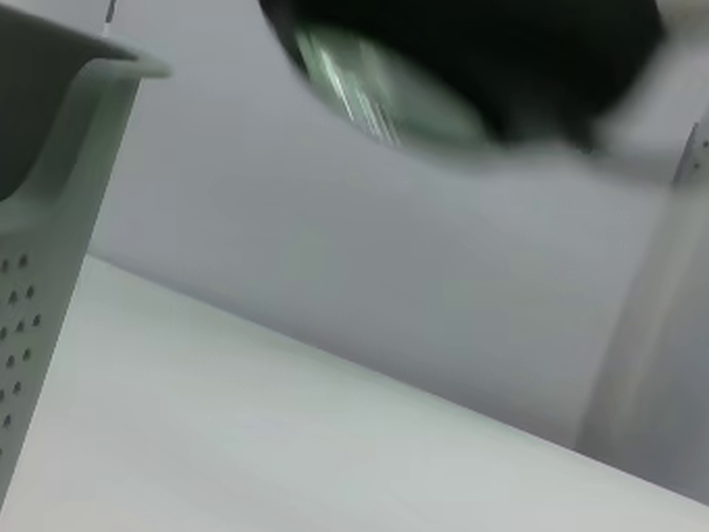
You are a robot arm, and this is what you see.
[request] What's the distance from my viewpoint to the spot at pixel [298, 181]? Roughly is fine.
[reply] 35 inches
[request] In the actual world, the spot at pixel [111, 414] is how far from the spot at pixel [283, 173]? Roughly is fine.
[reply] 12 inches
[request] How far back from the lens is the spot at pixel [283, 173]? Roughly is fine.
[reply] 35 inches
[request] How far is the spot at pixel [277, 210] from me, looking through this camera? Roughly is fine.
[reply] 35 inches
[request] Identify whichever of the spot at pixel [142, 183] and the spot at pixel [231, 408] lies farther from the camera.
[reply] the spot at pixel [142, 183]
